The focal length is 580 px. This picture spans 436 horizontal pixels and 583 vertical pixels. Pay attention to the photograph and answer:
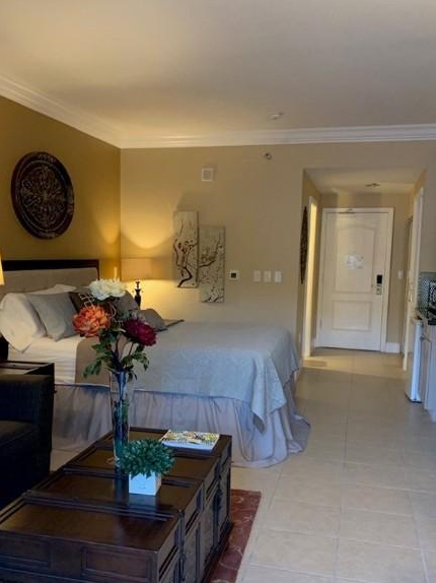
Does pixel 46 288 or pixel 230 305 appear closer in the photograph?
pixel 46 288

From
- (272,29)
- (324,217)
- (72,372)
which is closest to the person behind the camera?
(272,29)

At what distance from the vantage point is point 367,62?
3835 millimetres

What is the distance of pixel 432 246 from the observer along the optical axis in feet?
19.2

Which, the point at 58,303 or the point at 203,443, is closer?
the point at 203,443

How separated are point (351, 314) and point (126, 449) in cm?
715

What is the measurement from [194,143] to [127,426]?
4.50 metres

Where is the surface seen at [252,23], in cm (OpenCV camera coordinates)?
(19, -144, 322)

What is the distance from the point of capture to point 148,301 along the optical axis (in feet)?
21.4

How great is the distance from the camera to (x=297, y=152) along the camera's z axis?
6.05m

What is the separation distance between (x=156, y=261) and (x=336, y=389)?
2399 millimetres

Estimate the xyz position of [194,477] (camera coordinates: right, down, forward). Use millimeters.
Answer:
(-93, 727, 2208)

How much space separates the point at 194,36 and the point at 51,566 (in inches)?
113

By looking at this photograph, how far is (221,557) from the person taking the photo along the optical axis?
260 centimetres

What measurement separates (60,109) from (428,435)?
160 inches

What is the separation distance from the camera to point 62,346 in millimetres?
4046

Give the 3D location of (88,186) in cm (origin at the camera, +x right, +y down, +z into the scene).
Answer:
(-128, -103, 570)

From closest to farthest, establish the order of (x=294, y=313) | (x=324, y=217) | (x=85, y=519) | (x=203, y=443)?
(x=85, y=519) < (x=203, y=443) < (x=294, y=313) < (x=324, y=217)

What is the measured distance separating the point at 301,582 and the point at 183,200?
4.59 meters

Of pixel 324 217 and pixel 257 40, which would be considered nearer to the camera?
pixel 257 40

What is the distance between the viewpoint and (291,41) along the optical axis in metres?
3.47

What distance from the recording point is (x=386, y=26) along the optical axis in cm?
326

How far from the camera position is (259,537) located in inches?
111
